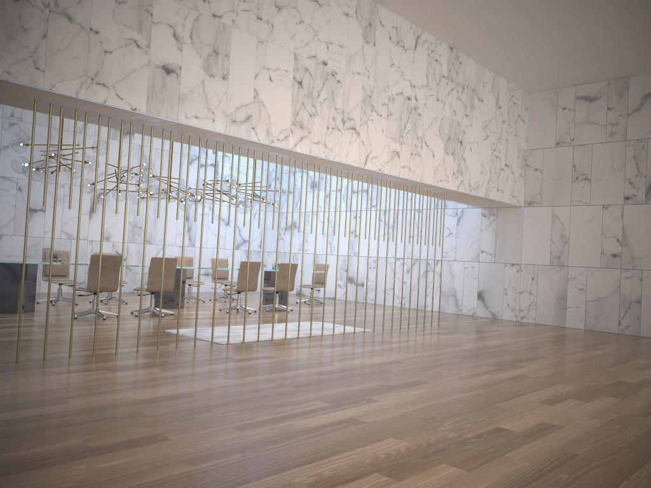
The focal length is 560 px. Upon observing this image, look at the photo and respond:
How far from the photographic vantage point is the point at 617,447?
12.0 feet

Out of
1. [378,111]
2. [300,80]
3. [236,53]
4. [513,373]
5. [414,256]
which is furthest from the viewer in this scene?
[414,256]

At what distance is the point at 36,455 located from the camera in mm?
2959

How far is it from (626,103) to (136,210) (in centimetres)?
1133

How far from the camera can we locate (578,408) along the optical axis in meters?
4.65

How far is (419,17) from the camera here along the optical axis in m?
8.88

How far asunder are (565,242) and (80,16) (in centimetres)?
988

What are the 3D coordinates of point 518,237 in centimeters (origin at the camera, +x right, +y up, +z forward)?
(423, 15, 1235)

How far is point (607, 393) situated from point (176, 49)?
554 cm

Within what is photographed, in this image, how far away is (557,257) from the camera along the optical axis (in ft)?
38.5

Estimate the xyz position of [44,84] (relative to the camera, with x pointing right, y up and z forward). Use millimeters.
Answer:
(-2522, 1433, 5055)

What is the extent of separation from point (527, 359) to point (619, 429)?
305 cm

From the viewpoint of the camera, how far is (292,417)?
155 inches

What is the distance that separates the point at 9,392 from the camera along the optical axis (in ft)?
13.7

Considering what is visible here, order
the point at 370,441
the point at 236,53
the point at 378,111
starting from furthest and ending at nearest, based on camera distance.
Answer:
1. the point at 378,111
2. the point at 236,53
3. the point at 370,441

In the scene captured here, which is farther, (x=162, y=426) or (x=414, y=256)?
(x=414, y=256)

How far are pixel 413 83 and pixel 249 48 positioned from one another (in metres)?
3.41

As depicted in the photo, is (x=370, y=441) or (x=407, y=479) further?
(x=370, y=441)

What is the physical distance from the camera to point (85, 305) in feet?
34.7

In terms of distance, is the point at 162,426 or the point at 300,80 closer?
the point at 162,426

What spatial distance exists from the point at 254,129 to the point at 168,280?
3.85 m

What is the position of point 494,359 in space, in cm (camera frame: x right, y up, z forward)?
(208, -142, 691)

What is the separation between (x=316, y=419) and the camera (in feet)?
12.9
